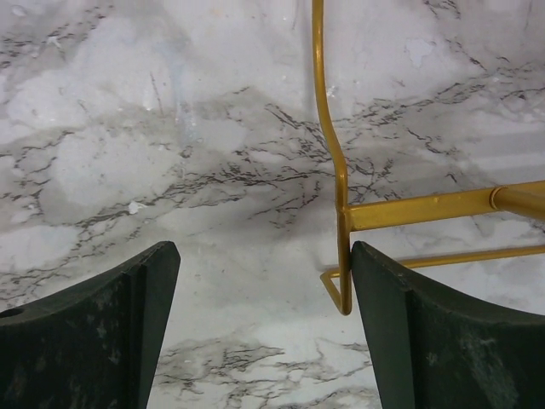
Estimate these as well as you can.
does pixel (60,201) exceed 0.08m in distance from the camera
Answer yes or no. Yes
What depth does the camera see pixel (526,86) at? (Unit: m) Digits only. 0.187
Using depth, how far is pixel (463,30) from pixel (60,201)? (Unit: m) Digits only. 0.240
How far off is pixel (478,43) from whoever took this picture? (Unit: m) Digits only. 0.180
Is pixel (294,121) less than 0.35m from the camera? Answer yes or no. Yes
So how far away from us is pixel (347,57) in this picture? (Unit: m) Digits only. 0.177
Distance of pixel (370,233) from the lens? (Unit: m) Digits only. 0.203
distance from pixel (370,233) to pixel (526,86)? (Unit: m) Digits only. 0.121
